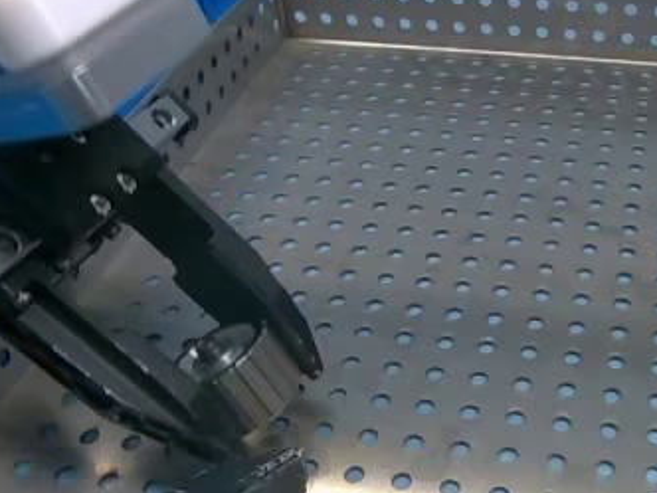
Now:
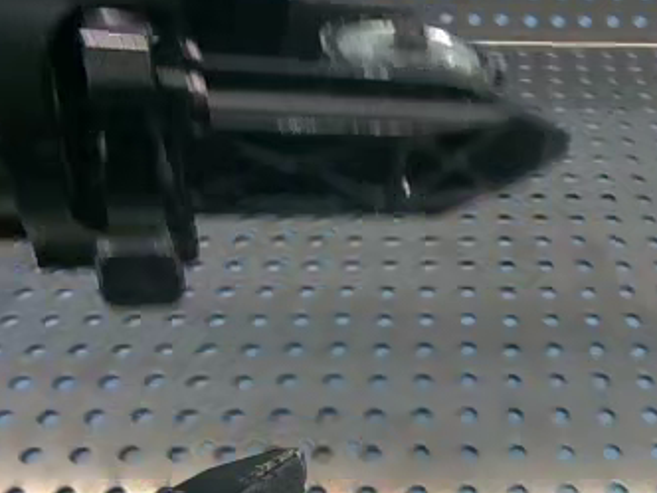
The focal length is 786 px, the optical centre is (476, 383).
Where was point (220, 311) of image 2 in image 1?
[403, 327]
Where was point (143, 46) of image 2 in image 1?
moved
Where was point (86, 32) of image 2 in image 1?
moved
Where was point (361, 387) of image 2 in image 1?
[539, 425]
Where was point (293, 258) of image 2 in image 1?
[480, 279]
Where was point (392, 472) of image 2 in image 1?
out of view
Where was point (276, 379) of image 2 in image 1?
[453, 406]
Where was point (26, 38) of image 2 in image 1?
moved
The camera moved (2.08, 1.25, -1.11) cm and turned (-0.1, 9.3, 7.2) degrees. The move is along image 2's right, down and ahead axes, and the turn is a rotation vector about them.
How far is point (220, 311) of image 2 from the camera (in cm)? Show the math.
Same point in image 1: (403, 327)
Lens distortion: small
Corrected for the turn = (403, 327) rotated by (0.1, -9.3, -7.2) degrees = (265, 342)
Shift in x = 265 - 220 = 45 px
Pixels from centre = 265 - 476 = -211 px
Depth = (focal length · move right - pixels from centre · move ahead) / shift = (786 · 2.08 - (-211) · (-1.11)) / 45 = (1634.88 - 234.21) / 45 = 1400.67 / 45 = 31.1 cm
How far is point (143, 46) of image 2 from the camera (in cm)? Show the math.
Same point in image 1: it moved, so can't triangulate
Depth ≈ 11.7 cm
